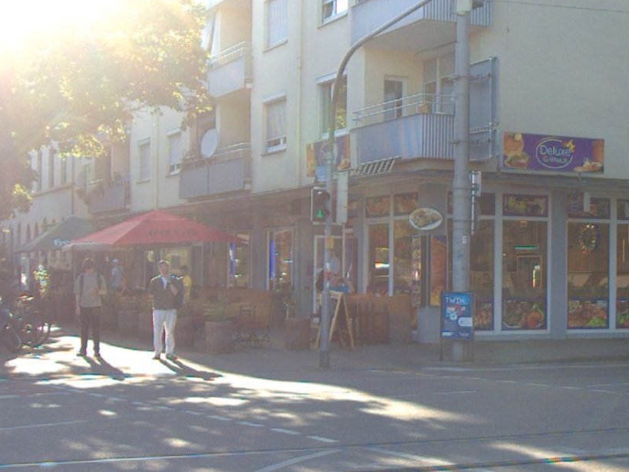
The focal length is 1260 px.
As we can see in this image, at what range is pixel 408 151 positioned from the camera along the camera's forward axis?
1033 inches

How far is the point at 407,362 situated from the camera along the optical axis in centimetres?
2345

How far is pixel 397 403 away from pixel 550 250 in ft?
41.0

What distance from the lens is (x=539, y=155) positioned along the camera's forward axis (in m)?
25.4

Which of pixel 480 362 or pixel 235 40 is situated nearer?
pixel 480 362

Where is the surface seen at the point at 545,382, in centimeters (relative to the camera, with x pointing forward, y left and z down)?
(1866, -347, 211)

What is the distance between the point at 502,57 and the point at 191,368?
31.5 feet

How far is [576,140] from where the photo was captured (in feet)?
84.5

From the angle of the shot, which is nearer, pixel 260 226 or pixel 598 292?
pixel 598 292

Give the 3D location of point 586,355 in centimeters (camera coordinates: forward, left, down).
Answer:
(2413, -531, 222)

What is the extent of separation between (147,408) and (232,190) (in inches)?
852

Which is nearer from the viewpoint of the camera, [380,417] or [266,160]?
[380,417]

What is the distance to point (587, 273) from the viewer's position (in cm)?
3227

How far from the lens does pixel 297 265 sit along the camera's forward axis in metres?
32.6

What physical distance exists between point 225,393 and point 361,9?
13452 mm

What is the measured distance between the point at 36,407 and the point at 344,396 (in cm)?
392

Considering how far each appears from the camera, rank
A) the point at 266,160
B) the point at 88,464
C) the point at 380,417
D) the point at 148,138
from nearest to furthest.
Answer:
the point at 88,464
the point at 380,417
the point at 266,160
the point at 148,138

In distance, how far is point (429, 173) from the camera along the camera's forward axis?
85.4ft

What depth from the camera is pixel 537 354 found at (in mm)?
24408

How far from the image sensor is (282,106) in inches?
1348

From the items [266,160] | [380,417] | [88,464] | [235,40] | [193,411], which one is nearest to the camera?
[88,464]

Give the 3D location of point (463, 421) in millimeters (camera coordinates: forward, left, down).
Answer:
(13448, -1607, 1905)

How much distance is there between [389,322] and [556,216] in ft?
14.8
